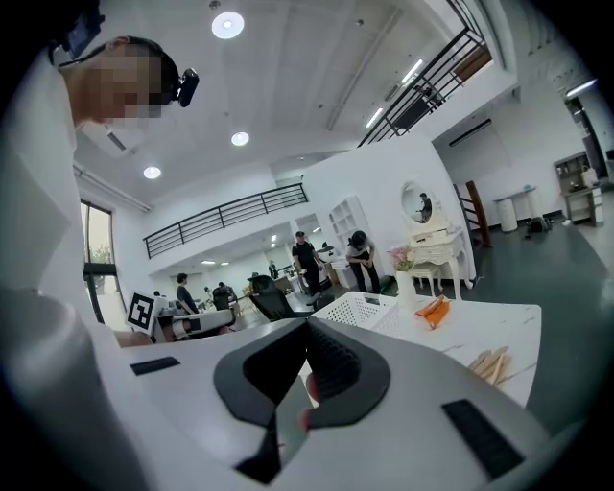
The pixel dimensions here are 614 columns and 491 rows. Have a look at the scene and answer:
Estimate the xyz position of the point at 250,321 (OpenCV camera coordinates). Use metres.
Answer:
(-1.482, 1.914, 3.371)

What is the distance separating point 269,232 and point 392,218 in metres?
3.750

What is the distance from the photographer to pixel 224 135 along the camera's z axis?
357.4cm

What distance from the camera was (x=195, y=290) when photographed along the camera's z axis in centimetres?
472.4

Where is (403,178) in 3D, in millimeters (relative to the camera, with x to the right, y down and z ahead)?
(1331, -966, 1716)

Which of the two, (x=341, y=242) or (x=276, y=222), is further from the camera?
(x=276, y=222)

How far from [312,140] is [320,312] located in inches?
246.71

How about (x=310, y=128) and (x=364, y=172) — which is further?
(x=310, y=128)

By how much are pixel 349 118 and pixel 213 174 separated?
5.610 m

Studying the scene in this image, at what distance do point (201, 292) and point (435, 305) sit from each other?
257.10 inches

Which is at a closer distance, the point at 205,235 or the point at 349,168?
the point at 349,168

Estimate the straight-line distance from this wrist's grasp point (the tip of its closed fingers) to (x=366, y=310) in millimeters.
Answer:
524

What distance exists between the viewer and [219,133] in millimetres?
3417

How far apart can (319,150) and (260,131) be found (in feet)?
7.503

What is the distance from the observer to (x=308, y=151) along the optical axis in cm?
487.1

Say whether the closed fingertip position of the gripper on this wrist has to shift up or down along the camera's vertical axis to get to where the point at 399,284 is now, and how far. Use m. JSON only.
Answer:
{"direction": "down", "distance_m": 0.120}

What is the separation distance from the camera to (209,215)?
13.028 ft

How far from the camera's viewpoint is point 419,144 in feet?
4.276

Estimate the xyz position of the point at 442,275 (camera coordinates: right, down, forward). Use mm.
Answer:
(1829, 383, 1545)

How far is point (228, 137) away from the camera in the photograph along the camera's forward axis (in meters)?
3.697

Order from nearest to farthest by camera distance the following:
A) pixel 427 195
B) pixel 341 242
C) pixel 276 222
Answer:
pixel 427 195
pixel 341 242
pixel 276 222

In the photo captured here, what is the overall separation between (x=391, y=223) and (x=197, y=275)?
648.9 cm

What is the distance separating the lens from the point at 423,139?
4.045ft

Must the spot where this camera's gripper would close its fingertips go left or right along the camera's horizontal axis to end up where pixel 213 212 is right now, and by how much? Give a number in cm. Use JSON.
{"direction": "left", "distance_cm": 297.2}

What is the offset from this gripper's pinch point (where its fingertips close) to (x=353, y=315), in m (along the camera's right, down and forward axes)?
(0.205, 0.247, 0.482)

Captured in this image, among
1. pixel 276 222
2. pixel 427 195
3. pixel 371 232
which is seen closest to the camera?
pixel 427 195

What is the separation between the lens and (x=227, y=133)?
3563mm
